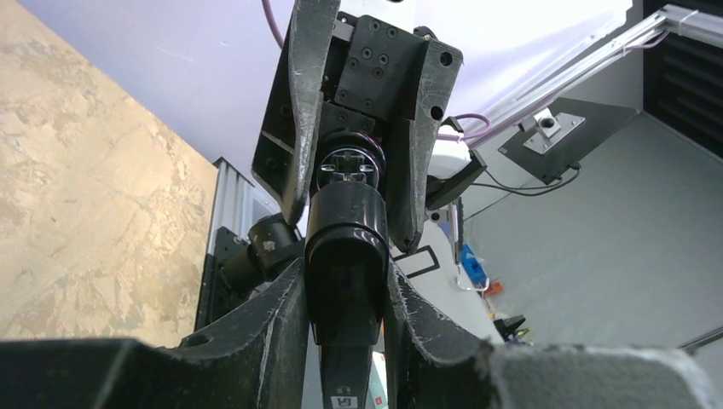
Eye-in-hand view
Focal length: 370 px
Q1. Depth comparison between the spot at 362,324 and the spot at 43,181: which is farther?
A1. The spot at 43,181

Q2. Estimate how far from the lens the spot at 686,325 is.
A2. 242.7 cm

Q3. From the camera's point of view, is the spot at 271,239 more than 40 cm away? Write 1 for yes and 0 for no.
A3. 1

